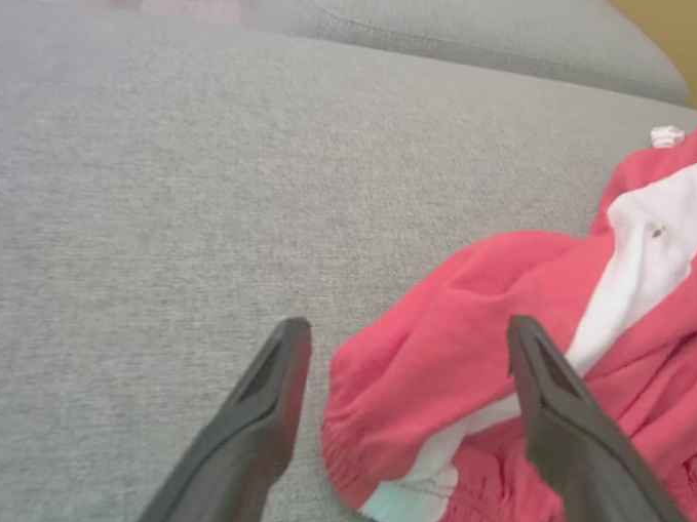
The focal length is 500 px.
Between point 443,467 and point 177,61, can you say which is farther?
point 177,61

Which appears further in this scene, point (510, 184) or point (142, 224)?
point (510, 184)

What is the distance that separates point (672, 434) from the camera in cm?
13.0

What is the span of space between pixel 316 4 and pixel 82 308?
19.38 inches

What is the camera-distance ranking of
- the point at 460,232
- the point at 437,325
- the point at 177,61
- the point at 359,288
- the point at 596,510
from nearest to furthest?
1. the point at 596,510
2. the point at 437,325
3. the point at 359,288
4. the point at 460,232
5. the point at 177,61

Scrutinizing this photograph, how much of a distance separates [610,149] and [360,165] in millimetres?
177

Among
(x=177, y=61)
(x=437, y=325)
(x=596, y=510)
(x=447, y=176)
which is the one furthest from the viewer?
(x=177, y=61)

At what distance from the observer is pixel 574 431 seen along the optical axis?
0.072 meters

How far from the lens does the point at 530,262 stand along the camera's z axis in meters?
0.153

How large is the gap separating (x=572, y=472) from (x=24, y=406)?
5.45 inches

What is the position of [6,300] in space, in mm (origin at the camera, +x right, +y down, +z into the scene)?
(-102, 12, 161)

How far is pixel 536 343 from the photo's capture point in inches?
3.58

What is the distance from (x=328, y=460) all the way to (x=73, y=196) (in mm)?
137

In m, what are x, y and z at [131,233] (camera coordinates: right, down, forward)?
(-0.076, -0.009, 0.187)

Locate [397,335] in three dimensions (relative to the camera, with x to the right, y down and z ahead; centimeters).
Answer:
(1.3, 2.0, 13.2)

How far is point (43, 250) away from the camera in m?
0.176

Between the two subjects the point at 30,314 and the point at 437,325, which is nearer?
the point at 437,325

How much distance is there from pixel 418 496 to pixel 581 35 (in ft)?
2.167

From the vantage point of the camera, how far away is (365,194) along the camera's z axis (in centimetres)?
22.5

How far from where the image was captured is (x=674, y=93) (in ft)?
2.082

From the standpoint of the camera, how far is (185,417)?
0.144 m

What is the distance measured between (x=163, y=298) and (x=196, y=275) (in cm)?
1.4

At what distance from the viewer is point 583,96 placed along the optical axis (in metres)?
0.386
